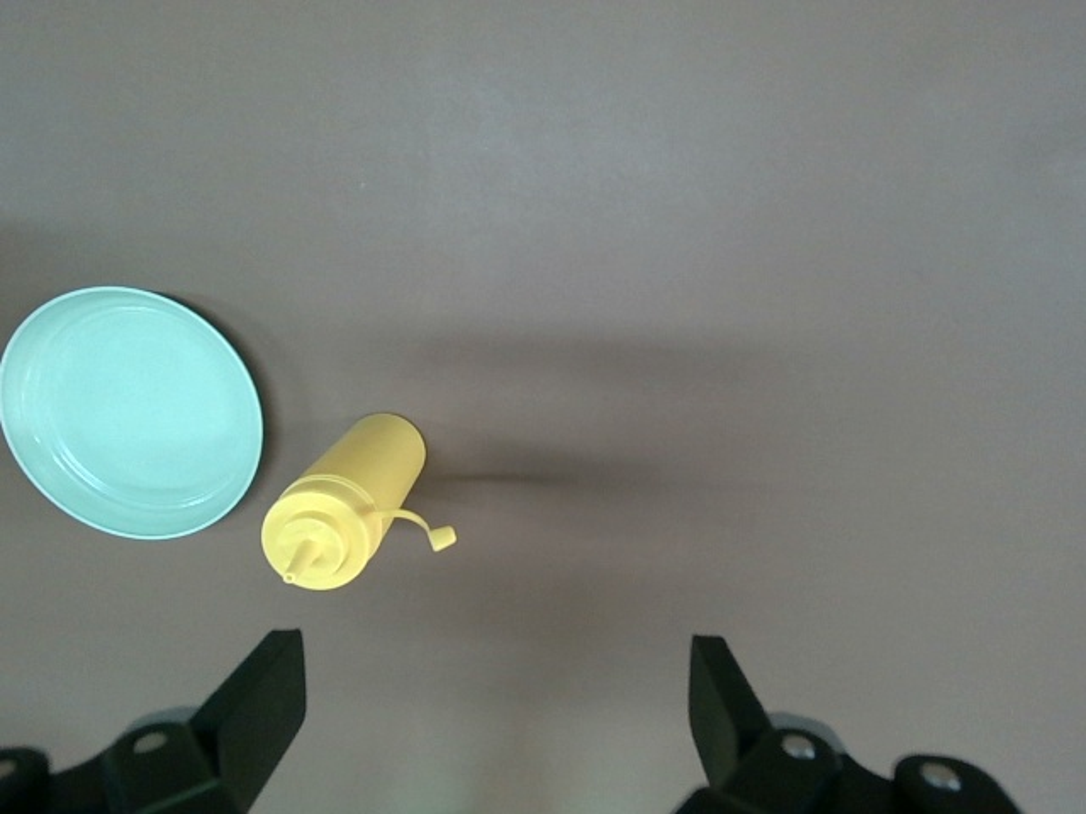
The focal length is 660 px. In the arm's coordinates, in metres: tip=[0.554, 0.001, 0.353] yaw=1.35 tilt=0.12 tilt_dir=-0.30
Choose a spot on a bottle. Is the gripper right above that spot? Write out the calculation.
Bottle: at (348, 497)
Spot straight below the gripper: (532, 381)
Error right in the picture ≈ -0.101 m
Error up in the picture ≈ -0.037 m
Picture right, in the arm's axes = (cos(yaw), sin(yaw)) = (cos(1.35), sin(1.35)) = (0.219, 0.976)
Picture up, in the arm's axes = (-sin(yaw), cos(yaw)) = (-0.976, 0.219)
Move = error right * picture right + error up * picture up = -0.101 * (0.219, 0.976) + (-0.037) * (-0.976, 0.219) = (0.014, -0.107) m
Target = tip + move = (0.554, 0.001) + (0.014, -0.107) = (0.568, -0.106) m
Distance to move = sqrt(0.014^2 + (-0.107)^2) = 0.108 m
Lined up (within 0.02 m)? 0.108 >= 0.02, so no
